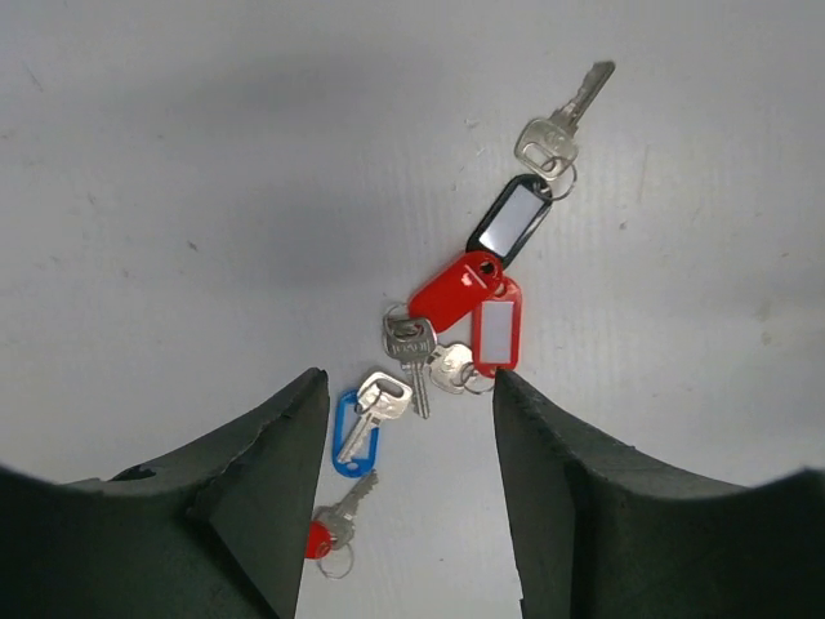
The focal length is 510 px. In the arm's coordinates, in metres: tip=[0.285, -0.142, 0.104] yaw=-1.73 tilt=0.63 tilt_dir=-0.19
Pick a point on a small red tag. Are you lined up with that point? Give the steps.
Small red tag: at (319, 539)
Going straight down, the gripper lands at: (412, 307)
Error right in the image: about -0.048 m
Error up in the image: about -0.127 m
Image right, in the arm's axes = (cos(yaw), sin(yaw)) = (cos(-1.73), sin(-1.73)) = (-0.159, -0.987)
Image up, in the arm's axes = (-sin(yaw), cos(yaw)) = (0.987, -0.159)
Move = error right * image right + error up * image up = -0.048 * (-0.159, -0.987) + (-0.127) * (0.987, -0.159) = (-0.118, 0.068) m
Goal = tip + move = (0.285, -0.142) + (-0.118, 0.068) = (0.167, -0.074) m
Distance to move = sqrt((-0.118)^2 + 0.068^2) = 0.136 m
Lined up (within 0.02 m)? 0.136 >= 0.02, so no
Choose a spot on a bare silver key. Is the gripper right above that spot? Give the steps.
Bare silver key: at (563, 123)
Going straight down, the gripper lands at: (412, 307)
Error right in the image: about 0.064 m
Error up in the image: about 0.080 m
Image right, in the arm's axes = (cos(yaw), sin(yaw)) = (cos(-1.73), sin(-1.73)) = (-0.159, -0.987)
Image up, in the arm's axes = (-sin(yaw), cos(yaw)) = (0.987, -0.159)
Move = error right * image right + error up * image up = 0.064 * (-0.159, -0.987) + 0.080 * (0.987, -0.159) = (0.069, -0.076) m
Goal = tip + move = (0.285, -0.142) + (0.069, -0.076) = (0.354, -0.218) m
Distance to move = sqrt(0.069^2 + (-0.076)^2) = 0.103 m
Lined up (within 0.02 m)? 0.103 >= 0.02, so no
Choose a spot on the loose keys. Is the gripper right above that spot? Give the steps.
Loose keys: at (413, 350)
Going straight down, the gripper lands at: (412, 307)
Error right in the image: about 0.000 m
Error up in the image: about -0.021 m
Image right, in the arm's axes = (cos(yaw), sin(yaw)) = (cos(-1.73), sin(-1.73)) = (-0.159, -0.987)
Image up, in the arm's axes = (-sin(yaw), cos(yaw)) = (0.987, -0.159)
Move = error right * image right + error up * image up = 0.000 * (-0.159, -0.987) + (-0.021) * (0.987, -0.159) = (-0.021, 0.003) m
Goal = tip + move = (0.285, -0.142) + (-0.021, 0.003) = (0.264, -0.139) m
Distance to move = sqrt((-0.021)^2 + 0.003^2) = 0.021 m
Lined up (within 0.02 m)? 0.021 >= 0.02, so no
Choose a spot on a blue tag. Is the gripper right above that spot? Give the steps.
Blue tag: at (353, 468)
Going straight down, the gripper lands at: (412, 307)
Error right in the image: about -0.030 m
Error up in the image: about -0.086 m
Image right, in the arm's axes = (cos(yaw), sin(yaw)) = (cos(-1.73), sin(-1.73)) = (-0.159, -0.987)
Image up, in the arm's axes = (-sin(yaw), cos(yaw)) = (0.987, -0.159)
Move = error right * image right + error up * image up = -0.030 * (-0.159, -0.987) + (-0.086) * (0.987, -0.159) = (-0.080, 0.043) m
Goal = tip + move = (0.285, -0.142) + (-0.080, 0.043) = (0.205, -0.099) m
Distance to move = sqrt((-0.080)^2 + 0.043^2) = 0.091 m
Lined up (within 0.02 m)? 0.091 >= 0.02, so no
